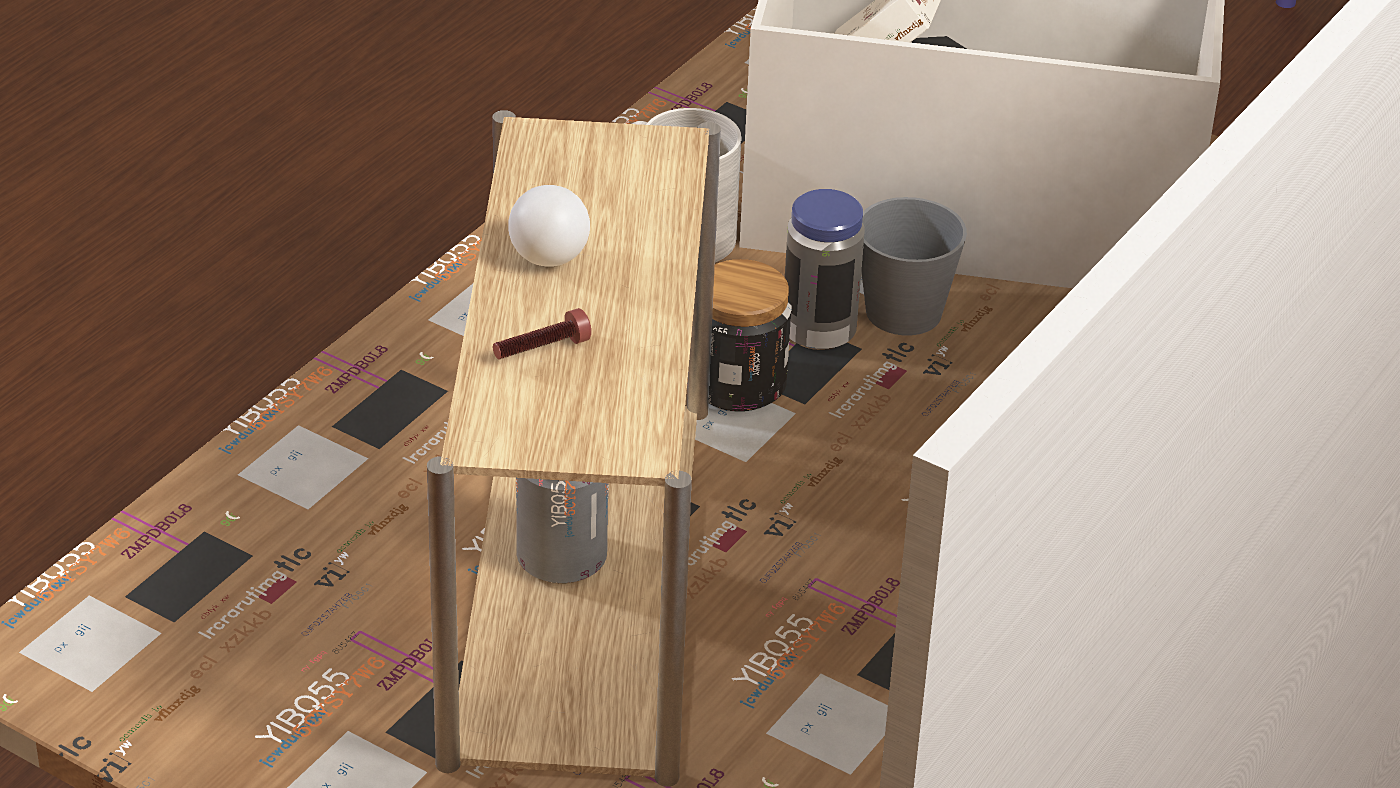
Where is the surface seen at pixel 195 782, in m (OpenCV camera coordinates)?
(-0.349, 0.269, 2.105)

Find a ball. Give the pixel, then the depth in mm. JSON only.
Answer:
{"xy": [549, 225], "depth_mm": 2085}

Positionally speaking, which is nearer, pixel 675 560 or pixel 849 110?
pixel 675 560

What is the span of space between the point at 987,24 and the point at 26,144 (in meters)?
1.634

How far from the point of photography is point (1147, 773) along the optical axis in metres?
2.026

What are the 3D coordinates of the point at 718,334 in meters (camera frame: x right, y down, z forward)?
(0.015, -0.047, 2.389)

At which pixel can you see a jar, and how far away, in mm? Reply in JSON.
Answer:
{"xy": [748, 335], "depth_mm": 2385}

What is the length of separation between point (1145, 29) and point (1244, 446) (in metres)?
0.863

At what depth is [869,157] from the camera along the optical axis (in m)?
2.535

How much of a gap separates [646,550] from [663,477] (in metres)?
0.351

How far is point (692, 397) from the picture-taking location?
241.7cm

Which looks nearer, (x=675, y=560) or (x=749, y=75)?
(x=675, y=560)

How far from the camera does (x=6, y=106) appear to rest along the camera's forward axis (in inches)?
156.79

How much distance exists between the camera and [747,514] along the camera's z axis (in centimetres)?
234.3

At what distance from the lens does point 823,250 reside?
7.990 feet

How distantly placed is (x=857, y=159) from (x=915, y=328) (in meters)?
0.150

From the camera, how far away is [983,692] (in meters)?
1.652

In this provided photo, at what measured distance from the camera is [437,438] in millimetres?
2402
